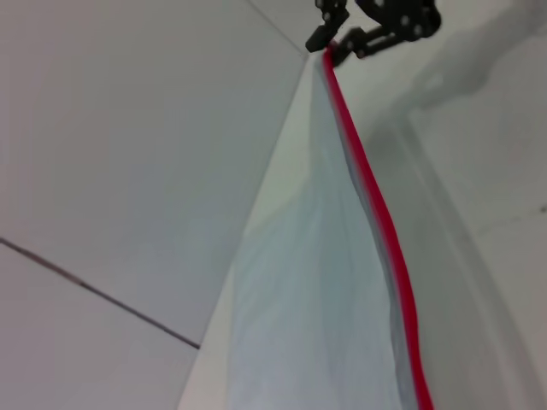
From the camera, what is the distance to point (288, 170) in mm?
546

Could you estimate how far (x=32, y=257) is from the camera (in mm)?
374

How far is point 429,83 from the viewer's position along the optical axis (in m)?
0.45

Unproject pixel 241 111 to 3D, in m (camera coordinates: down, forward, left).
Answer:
(-0.106, 0.574, 0.029)

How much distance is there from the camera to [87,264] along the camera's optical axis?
0.41 metres

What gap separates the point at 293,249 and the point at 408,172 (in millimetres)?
114

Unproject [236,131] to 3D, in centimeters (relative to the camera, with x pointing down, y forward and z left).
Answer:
(-8.2, 56.0, 3.4)

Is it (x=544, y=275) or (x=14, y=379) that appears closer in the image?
(x=544, y=275)

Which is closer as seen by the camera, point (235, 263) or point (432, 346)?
point (432, 346)

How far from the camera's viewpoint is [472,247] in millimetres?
302

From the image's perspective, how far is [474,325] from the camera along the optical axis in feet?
0.89

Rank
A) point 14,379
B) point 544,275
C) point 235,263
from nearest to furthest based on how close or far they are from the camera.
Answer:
point 544,275 < point 14,379 < point 235,263

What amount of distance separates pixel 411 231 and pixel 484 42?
0.18 m

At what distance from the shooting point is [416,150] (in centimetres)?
40.2

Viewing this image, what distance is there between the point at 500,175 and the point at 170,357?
11.73 inches

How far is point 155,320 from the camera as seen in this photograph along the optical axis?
0.44 metres

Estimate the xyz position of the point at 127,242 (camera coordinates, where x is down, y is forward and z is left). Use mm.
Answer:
(29, 435, 117)

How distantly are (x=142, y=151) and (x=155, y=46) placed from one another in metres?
0.11

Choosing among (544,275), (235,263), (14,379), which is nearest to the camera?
(544,275)

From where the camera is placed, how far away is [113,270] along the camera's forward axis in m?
0.42

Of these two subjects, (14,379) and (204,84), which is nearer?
(14,379)

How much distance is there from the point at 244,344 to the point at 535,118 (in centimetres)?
26.7

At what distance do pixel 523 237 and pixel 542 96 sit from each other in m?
0.11
